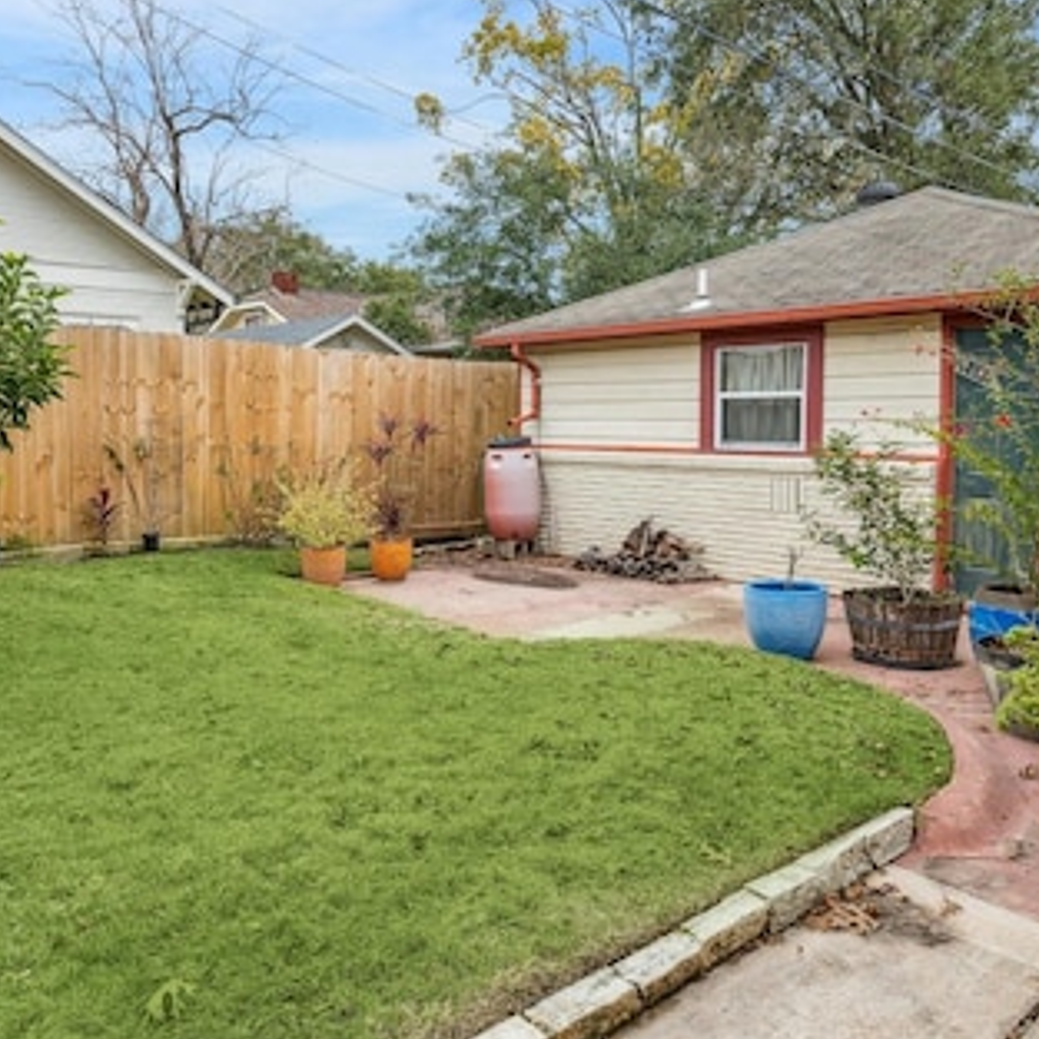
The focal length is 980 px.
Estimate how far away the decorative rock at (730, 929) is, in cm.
269.5
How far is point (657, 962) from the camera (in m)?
2.500
